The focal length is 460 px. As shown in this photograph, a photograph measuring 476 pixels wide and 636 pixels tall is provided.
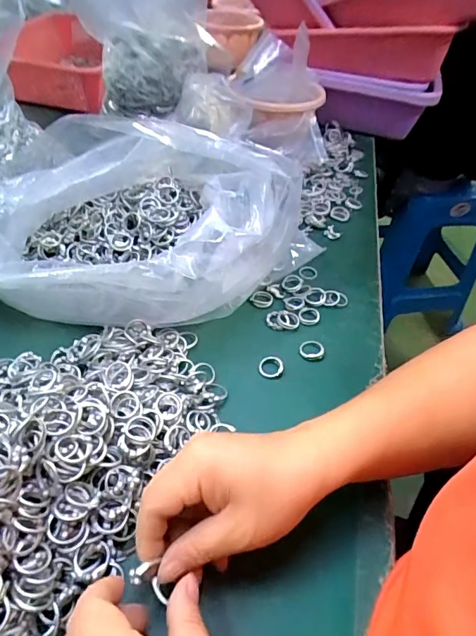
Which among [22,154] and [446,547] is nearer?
[446,547]

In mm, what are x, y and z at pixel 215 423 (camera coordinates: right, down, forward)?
(-17, 83, 360)

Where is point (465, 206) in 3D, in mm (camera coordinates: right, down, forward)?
(529, -259, 1060)

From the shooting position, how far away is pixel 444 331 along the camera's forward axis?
1422 millimetres

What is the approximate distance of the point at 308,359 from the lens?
414mm

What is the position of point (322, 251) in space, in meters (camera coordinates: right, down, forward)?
(0.096, -0.076, 0.519)

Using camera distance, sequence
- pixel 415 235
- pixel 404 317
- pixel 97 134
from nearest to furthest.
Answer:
pixel 97 134 < pixel 415 235 < pixel 404 317

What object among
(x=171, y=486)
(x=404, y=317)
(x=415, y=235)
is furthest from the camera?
(x=404, y=317)

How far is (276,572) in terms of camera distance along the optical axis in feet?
0.95

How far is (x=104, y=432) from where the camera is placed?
1.014 ft

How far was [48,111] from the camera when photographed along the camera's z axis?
0.75 m

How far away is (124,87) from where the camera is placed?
23.76 inches

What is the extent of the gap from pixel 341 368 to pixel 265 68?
1.480 feet

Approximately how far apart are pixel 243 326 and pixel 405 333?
107.3 cm

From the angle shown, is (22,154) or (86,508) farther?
(22,154)

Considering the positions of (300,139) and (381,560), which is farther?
(300,139)

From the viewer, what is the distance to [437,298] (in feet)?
4.12

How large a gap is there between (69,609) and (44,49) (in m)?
1.12

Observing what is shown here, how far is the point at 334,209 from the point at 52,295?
0.35 metres

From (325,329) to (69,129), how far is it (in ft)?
1.06

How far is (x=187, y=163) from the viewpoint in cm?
45.7

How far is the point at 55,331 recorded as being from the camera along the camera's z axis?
1.367ft

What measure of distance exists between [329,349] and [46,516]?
26.8 cm
